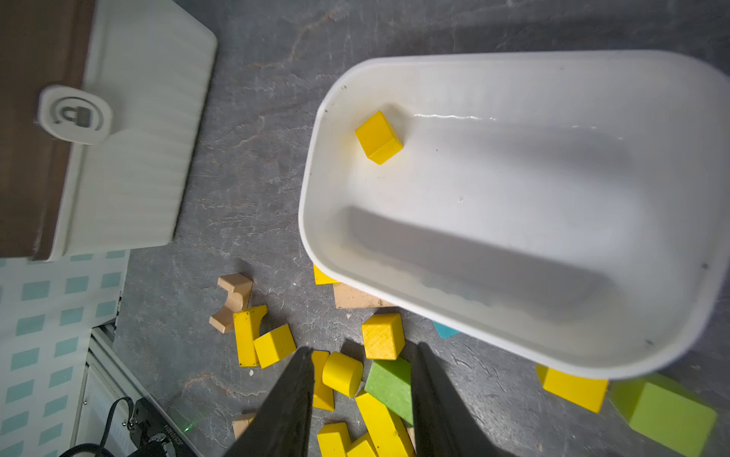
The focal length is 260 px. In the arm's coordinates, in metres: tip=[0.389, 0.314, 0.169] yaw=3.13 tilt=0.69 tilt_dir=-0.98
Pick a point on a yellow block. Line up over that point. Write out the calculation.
Yellow block: pixel (581, 391)
Where the gripper would land: (416, 311)
Gap right in the picture ~ 0.100 m
Gap up in the picture ~ -0.046 m
Picture right, in the arm's axes = (cos(yaw), sin(yaw)) = (cos(3.13), sin(3.13)) = (-1.000, 0.012)
Picture up, in the arm's axes = (-sin(yaw), cos(yaw)) = (-0.012, -1.000)
Move = gap right * picture right + gap up * picture up = 0.100 * (-1.000, 0.012) + (-0.046) * (-0.012, -1.000) = (-0.099, 0.047) m
Goal = tip + move = (0.389, 0.314) + (-0.099, 0.047) = (0.290, 0.361) m
Length of the move = sqrt((-0.099)**2 + 0.047**2) = 0.110 m
Already lined up (within 0.02 m)? 0.110 >= 0.02, so no
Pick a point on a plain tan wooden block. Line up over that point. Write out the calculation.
Plain tan wooden block: pixel (351, 299)
Where the gripper would land: (416, 311)
Gap right in the picture ~ -0.076 m
Gap up in the picture ~ -0.008 m (as if seen from straight overhead; perspective puts the point's pixel above the landing spot)
Picture right, in the arm's axes = (cos(yaw), sin(yaw)) = (cos(3.13), sin(3.13)) = (-1.000, 0.012)
Picture up, in the arm's axes = (-sin(yaw), cos(yaw)) = (-0.012, -1.000)
Move = gap right * picture right + gap up * picture up = -0.076 * (-1.000, 0.012) + (-0.008) * (-0.012, -1.000) = (0.076, 0.007) m
Goal = tip + move = (0.389, 0.314) + (0.076, 0.007) = (0.465, 0.321) m
Length of the move = sqrt(0.076**2 + 0.007**2) = 0.076 m
Already lined up (within 0.02 m)? 0.076 >= 0.02, so no
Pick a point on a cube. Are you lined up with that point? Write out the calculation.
Cube: pixel (383, 338)
Where the gripper would land: (416, 311)
Gap right in the picture ~ -0.037 m
Gap up in the picture ~ -0.033 m
Picture right, in the arm's axes = (cos(yaw), sin(yaw)) = (cos(3.13), sin(3.13)) = (-1.000, 0.012)
Picture up, in the arm's axes = (-sin(yaw), cos(yaw)) = (-0.012, -1.000)
Move = gap right * picture right + gap up * picture up = -0.037 * (-1.000, 0.012) + (-0.033) * (-0.012, -1.000) = (0.037, 0.033) m
Goal = tip + move = (0.389, 0.314) + (0.037, 0.033) = (0.426, 0.347) m
Length of the move = sqrt(0.037**2 + 0.033**2) = 0.050 m
Lined up (within 0.02 m)? 0.050 >= 0.02, so no
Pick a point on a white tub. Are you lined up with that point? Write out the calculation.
White tub: pixel (541, 224)
Where the gripper would land: (416, 311)
Gap right in the picture ~ 0.085 m
Gap up in the picture ~ 0.058 m
Picture right, in the arm's axes = (cos(yaw), sin(yaw)) = (cos(3.13), sin(3.13)) = (-1.000, 0.012)
Picture up, in the arm's axes = (-sin(yaw), cos(yaw)) = (-0.012, -1.000)
Move = gap right * picture right + gap up * picture up = 0.085 * (-1.000, 0.012) + 0.058 * (-0.012, -1.000) = (-0.086, -0.057) m
Goal = tip + move = (0.389, 0.314) + (-0.086, -0.057) = (0.303, 0.257) m
Length of the move = sqrt((-0.086)**2 + (-0.057)**2) = 0.103 m
Lined up (within 0.02 m)? 0.103 >= 0.02, so no
